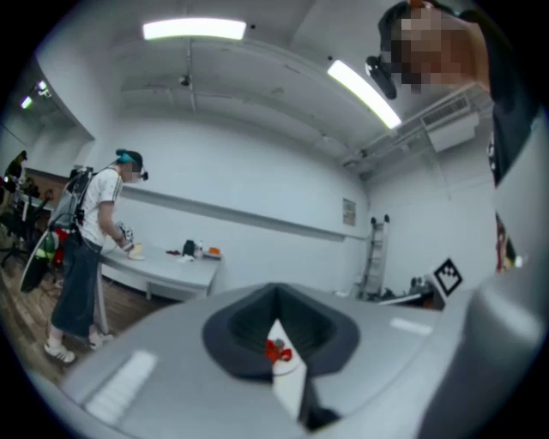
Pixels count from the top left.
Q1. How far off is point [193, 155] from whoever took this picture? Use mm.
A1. Approx. 1621mm.

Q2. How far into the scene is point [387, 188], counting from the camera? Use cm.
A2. Approx. 233cm.

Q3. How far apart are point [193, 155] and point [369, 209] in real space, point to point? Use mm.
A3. Approx. 3734mm.

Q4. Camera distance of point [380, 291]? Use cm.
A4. Approx. 193cm.

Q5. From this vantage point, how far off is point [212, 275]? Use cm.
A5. Approx. 92cm.

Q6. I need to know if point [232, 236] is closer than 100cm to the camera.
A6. No.

